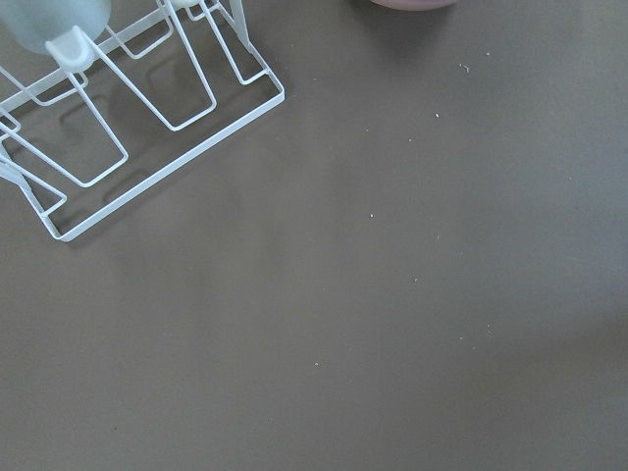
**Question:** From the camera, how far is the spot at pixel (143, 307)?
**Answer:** ~37.5 cm

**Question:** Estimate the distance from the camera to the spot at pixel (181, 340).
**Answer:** ~37.1 cm

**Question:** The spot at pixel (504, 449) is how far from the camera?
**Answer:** ~36.6 cm

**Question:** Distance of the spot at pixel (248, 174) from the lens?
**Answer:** ~39.6 cm

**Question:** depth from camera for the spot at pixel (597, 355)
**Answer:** ~38.1 cm

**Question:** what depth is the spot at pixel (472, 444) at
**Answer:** ~36.6 cm

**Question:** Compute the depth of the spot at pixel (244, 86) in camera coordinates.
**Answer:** ~41.0 cm

